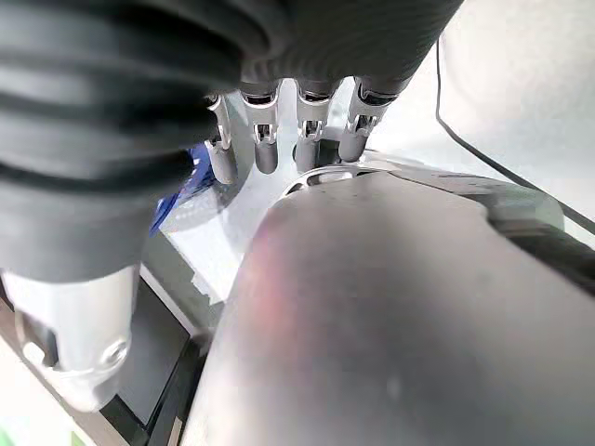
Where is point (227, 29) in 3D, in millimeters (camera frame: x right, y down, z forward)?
(-9, -35, 50)

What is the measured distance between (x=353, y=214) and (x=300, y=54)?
2.09 inches

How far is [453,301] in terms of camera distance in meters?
0.085

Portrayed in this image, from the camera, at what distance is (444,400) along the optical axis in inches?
2.56

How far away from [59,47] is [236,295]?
0.070 m

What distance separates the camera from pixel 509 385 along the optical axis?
6.6 cm

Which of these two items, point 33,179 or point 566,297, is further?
point 566,297

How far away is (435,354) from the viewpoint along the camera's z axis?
73 millimetres

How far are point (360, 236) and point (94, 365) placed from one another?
81 millimetres

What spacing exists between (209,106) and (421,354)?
4.00 inches

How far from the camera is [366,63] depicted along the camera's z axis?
7.8 cm

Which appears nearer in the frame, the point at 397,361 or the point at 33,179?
the point at 33,179

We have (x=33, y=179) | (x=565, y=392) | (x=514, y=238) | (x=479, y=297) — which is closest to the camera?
(x=33, y=179)

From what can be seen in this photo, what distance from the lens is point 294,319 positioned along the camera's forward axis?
0.064m

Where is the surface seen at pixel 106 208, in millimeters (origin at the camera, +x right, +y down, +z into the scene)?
(-29, -5, 49)

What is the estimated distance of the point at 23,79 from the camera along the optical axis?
0.037m

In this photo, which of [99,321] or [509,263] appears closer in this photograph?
[99,321]

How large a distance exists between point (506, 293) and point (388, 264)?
0.034m

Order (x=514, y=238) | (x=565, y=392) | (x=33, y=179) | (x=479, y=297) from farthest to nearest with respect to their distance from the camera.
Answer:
1. (x=514, y=238)
2. (x=479, y=297)
3. (x=565, y=392)
4. (x=33, y=179)

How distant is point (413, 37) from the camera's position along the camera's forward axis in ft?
0.233

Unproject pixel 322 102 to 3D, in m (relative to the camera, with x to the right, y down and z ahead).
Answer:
(0.018, -0.062, 0.137)

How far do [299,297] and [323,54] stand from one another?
5.8 centimetres

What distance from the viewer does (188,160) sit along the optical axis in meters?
0.061
